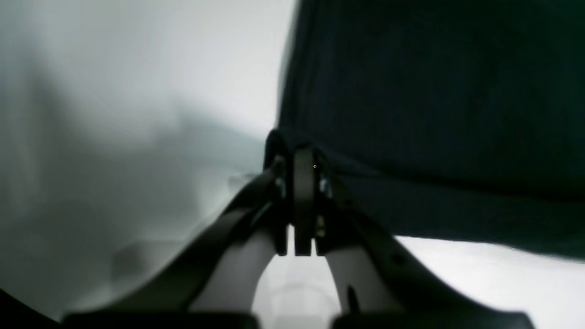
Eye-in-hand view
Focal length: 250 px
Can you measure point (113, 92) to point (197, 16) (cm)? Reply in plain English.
Roughly 8.7 centimetres.
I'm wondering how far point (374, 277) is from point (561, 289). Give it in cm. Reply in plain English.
23.0 centimetres or so.
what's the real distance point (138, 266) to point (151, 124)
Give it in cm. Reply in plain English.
It comes to 10.1 centimetres.
